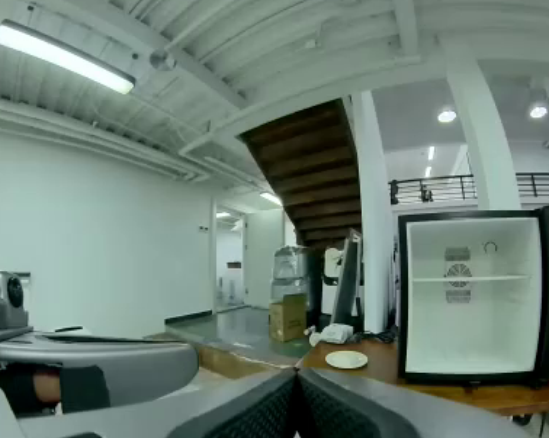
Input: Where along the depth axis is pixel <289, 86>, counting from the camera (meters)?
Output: ~2.410 meters
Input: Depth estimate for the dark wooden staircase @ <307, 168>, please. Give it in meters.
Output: ~3.622 meters
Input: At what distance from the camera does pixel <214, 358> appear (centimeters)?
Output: ~243.9 centimeters
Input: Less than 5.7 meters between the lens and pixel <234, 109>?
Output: Yes
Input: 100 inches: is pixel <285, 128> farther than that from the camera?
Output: Yes
